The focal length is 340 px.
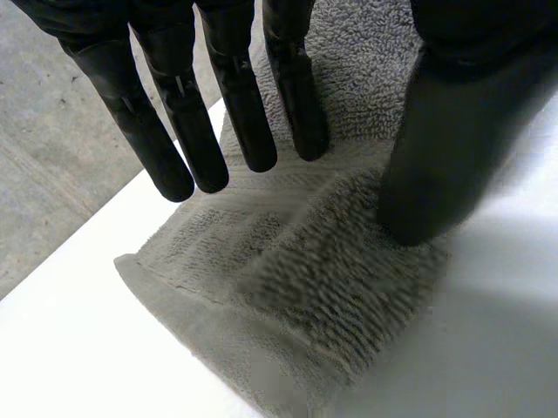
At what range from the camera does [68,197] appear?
52.8 centimetres

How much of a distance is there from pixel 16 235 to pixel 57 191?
8.4 centimetres

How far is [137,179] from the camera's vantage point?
1.846 feet

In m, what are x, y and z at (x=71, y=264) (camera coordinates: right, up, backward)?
(-0.260, -0.066, -0.424)

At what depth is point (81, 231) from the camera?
51.8cm

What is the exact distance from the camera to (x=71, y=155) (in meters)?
0.527

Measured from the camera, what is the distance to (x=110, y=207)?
0.529m

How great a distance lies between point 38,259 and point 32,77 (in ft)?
0.882

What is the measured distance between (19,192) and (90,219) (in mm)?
99

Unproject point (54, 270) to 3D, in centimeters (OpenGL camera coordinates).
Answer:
(-29.5, -7.7, -44.5)

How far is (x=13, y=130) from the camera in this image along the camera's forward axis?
0.483m

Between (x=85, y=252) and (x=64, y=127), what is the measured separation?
0.222 meters

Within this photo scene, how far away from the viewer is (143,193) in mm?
483

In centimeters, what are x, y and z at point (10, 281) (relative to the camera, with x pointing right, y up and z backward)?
(-38.9, -10.1, -48.9)

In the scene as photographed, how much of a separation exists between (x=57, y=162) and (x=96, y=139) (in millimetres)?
66

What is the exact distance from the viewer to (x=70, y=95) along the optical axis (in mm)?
521

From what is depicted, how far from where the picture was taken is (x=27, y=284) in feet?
1.531

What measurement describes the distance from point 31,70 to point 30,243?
0.830 feet
